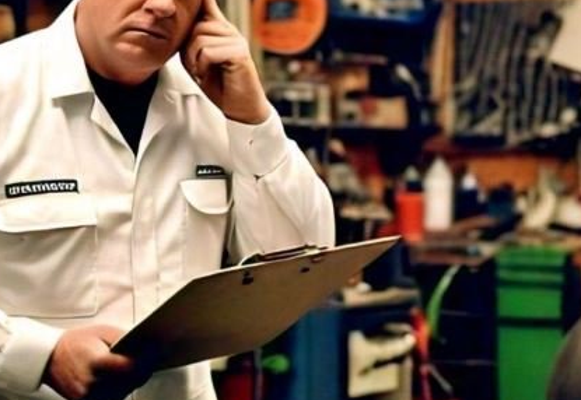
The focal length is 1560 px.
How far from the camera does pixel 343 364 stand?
491cm

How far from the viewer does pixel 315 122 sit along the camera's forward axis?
5314 mm

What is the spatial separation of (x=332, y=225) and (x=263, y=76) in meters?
3.31

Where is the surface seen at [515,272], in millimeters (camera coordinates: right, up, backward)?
(891, -287, -6218)

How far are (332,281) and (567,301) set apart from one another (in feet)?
14.0

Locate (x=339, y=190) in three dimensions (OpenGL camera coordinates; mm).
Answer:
(169, 31, -5411)

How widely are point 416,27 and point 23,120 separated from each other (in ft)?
15.9

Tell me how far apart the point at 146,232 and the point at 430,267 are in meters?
4.41

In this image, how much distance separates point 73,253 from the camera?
201 centimetres

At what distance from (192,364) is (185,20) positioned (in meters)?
0.45

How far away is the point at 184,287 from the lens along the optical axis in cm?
164

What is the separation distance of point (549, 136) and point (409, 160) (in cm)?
63

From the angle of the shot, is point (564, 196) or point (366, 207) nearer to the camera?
point (366, 207)

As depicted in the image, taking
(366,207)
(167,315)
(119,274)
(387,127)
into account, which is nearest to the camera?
(167,315)

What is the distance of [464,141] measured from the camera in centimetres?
693

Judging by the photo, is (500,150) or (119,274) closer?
(119,274)

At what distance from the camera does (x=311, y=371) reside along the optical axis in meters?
4.76

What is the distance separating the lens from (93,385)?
6.01ft

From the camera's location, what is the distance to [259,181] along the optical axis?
2129 mm

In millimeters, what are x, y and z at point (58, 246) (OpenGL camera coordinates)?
(-299, -60, -1994)

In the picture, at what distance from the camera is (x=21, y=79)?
2.02m

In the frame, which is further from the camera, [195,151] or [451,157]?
[451,157]

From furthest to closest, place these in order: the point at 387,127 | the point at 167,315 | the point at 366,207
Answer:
the point at 387,127 > the point at 366,207 > the point at 167,315
